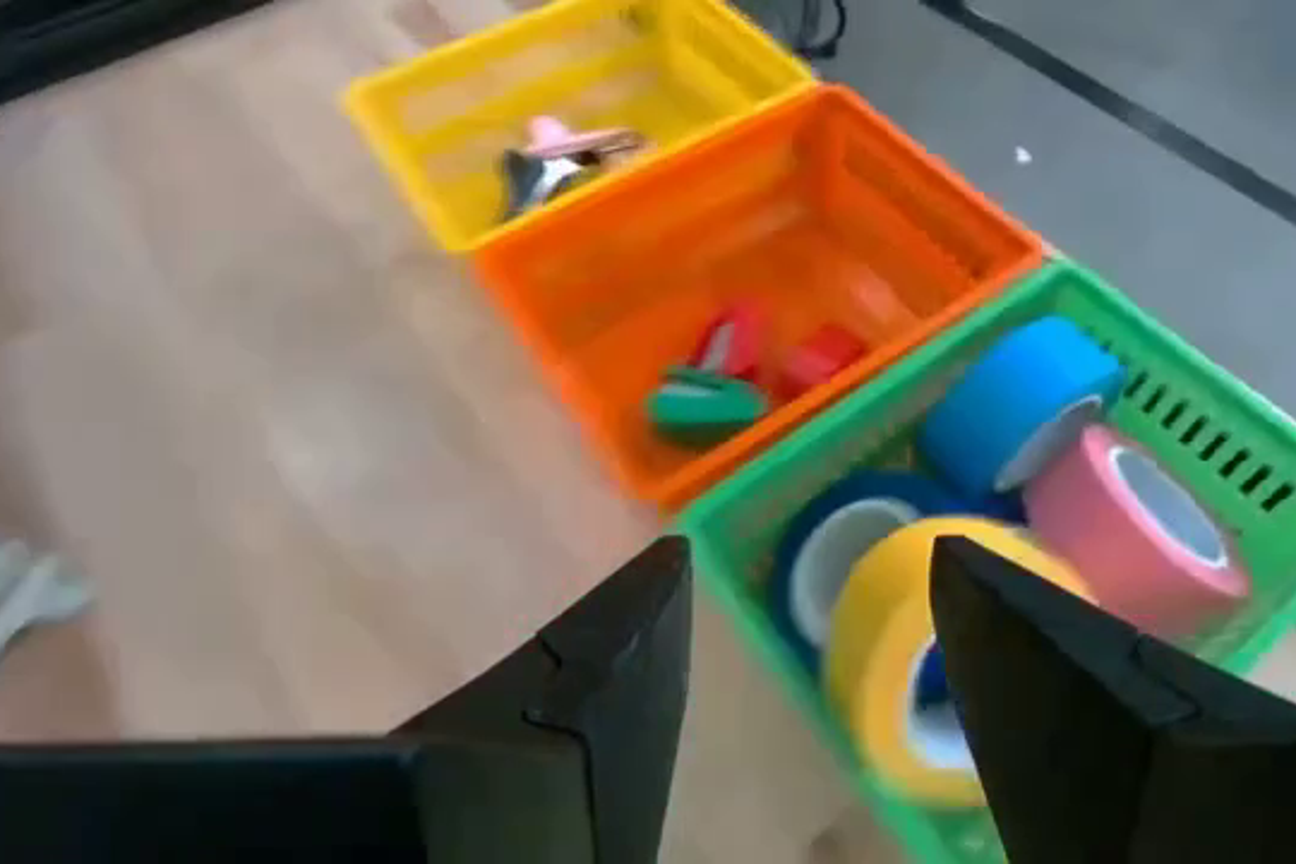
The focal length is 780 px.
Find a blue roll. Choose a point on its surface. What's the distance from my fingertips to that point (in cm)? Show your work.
Where the fingertips would meet: at (827, 563), depth ≈ 10.9 cm
Blue roll: at (1018, 394), depth ≈ 21.4 cm
Ahead = object depth − fingertip depth = 21.4 − 10.9 = 10.5 cm
Right of the fingertips ≈ 6.3 cm
Down from the fingertips ≈ -2.9 cm
Distance = √(ahead² + right² + down²) = √(10.5² + 6.3² + (-2.9)²) = 12.6 cm
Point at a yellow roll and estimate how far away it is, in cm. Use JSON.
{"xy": [891, 637], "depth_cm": 16.1}
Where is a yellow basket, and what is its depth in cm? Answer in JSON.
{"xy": [447, 121], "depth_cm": 32.5}
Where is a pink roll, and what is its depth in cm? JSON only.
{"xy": [1129, 534], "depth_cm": 19.7}
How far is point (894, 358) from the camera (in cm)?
22.4
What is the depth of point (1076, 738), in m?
0.069
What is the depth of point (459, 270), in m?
0.326
